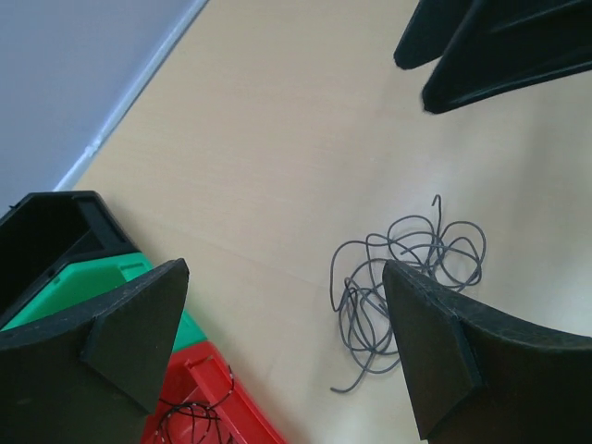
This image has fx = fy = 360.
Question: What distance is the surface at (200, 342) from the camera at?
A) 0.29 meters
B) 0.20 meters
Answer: A) 0.29 meters

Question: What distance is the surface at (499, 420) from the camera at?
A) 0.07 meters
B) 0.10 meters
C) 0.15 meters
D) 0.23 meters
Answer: A) 0.07 meters

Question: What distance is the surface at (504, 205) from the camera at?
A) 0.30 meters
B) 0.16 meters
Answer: A) 0.30 meters

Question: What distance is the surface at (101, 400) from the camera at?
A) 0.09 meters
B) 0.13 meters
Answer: A) 0.09 meters

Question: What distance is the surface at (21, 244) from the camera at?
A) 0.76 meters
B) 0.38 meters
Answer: B) 0.38 meters

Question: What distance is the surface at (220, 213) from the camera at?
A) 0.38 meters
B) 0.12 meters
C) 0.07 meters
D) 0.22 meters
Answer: A) 0.38 meters

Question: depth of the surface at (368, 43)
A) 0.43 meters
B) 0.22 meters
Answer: A) 0.43 meters

